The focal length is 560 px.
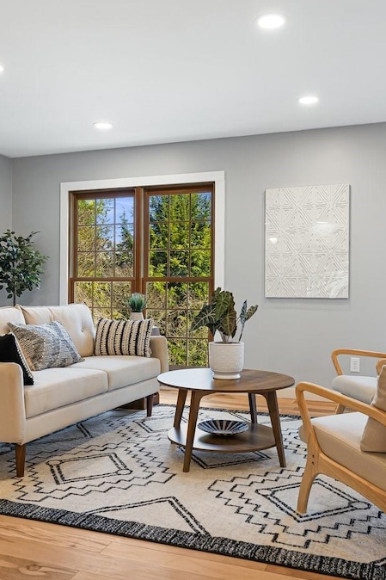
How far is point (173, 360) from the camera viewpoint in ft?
19.6

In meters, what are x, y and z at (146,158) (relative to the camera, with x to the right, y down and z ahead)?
(-0.49, -1.39, 6.02)

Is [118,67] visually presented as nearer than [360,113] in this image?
Yes

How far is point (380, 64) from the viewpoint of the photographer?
3818 millimetres

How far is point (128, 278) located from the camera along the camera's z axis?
20.3ft

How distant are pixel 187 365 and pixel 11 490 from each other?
3202 mm

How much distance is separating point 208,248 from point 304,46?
2.58 m

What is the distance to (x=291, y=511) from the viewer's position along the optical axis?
258 cm

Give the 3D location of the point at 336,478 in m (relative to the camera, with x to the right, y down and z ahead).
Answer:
(0.60, 0.78, 2.33)

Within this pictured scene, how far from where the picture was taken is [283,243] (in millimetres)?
5411

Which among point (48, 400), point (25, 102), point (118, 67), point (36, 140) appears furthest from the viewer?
point (36, 140)

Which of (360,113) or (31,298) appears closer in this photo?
(360,113)

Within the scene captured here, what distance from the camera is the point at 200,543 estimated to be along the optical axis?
2.25 meters

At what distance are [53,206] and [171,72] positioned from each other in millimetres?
2831

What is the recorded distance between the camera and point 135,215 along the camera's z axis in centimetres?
614

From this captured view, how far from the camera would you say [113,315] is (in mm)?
6265

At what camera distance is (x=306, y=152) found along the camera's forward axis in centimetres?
538

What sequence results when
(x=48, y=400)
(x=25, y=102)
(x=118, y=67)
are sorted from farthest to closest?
(x=25, y=102) > (x=118, y=67) > (x=48, y=400)

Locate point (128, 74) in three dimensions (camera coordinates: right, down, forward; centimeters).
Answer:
(-46, -154, 406)

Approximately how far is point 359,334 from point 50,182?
3.77 metres

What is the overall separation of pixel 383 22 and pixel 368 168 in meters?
2.02

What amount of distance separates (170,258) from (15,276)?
1675mm

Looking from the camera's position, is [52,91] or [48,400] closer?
[48,400]
